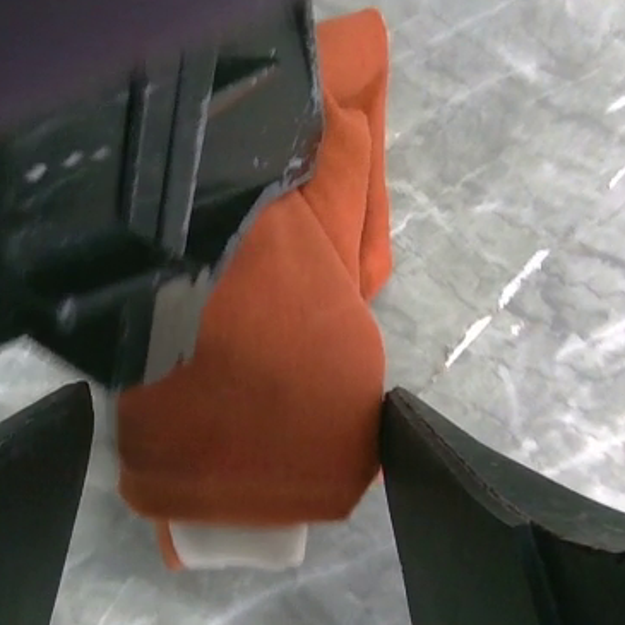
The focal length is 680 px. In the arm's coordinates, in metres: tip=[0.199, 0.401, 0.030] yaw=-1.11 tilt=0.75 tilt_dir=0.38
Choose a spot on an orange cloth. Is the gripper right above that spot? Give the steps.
Orange cloth: at (259, 435)
Going straight down, the gripper lands at: (230, 400)
Error right in the picture ≈ 0.005 m
Error up in the picture ≈ -0.004 m
Picture right, in the arm's axes = (cos(yaw), sin(yaw)) = (cos(-1.11), sin(-1.11)) = (0.445, -0.896)
Picture up, in the arm's axes = (-sin(yaw), cos(yaw)) = (0.896, 0.445)
Move = error right × picture right + error up × picture up = 0.005 × (0.445, -0.896) + (-0.004) × (0.896, 0.445) = (-0.001, -0.006) m
Goal = tip + move = (0.199, 0.401) + (-0.001, -0.006) = (0.198, 0.395) m
Distance to move = √((-0.001)² + (-0.006)²) = 0.006 m
Lined up (within 0.02 m)? 0.006 < 0.02, so yes
